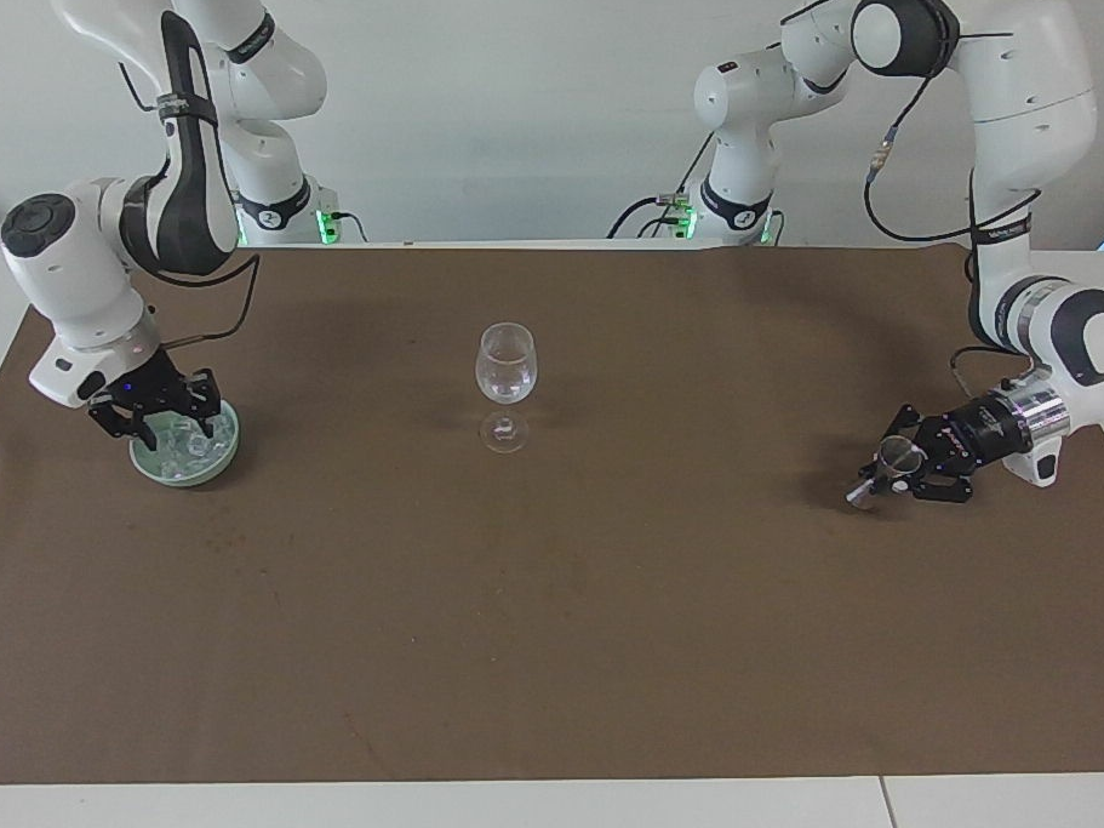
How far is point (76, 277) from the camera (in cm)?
68.6
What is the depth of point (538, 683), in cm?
84.2
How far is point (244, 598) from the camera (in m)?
0.89
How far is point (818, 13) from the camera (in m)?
0.95
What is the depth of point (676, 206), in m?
1.44
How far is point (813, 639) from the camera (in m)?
0.88
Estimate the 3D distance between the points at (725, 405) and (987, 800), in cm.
53.8
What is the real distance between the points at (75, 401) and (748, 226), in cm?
107.8
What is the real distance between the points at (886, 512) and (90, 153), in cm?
183.9
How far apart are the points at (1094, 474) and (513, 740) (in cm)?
86.8
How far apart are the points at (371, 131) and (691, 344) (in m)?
1.03
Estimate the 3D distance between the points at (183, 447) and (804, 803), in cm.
84.4
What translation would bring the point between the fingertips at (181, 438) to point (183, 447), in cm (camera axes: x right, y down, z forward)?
-1.3, 1.5, 3.6
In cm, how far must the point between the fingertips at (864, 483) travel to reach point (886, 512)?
8.5
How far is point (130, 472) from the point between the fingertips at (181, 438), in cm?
9.2
